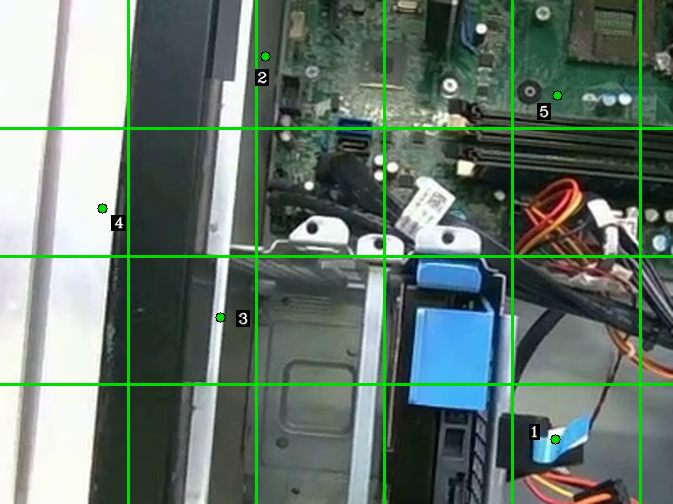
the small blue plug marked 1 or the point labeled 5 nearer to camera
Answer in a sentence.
Between the small blue plug marked 1 and the point labeled 5, the one that comes first in depth is the small blue plug marked 1.
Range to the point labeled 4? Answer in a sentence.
The distance from the camera to the point labeled 4 comes out to 353 mm.
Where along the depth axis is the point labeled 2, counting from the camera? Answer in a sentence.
From the lens, the point labeled 2 is about 304 mm away.
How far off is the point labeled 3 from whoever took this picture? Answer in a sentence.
The z-distance from the camera to the point labeled 3 is 171 mm.
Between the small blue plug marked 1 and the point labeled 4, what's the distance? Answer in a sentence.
In the real scene, the small blue plug marked 1 and the point labeled 4 are separated by 270 mm, point to point.
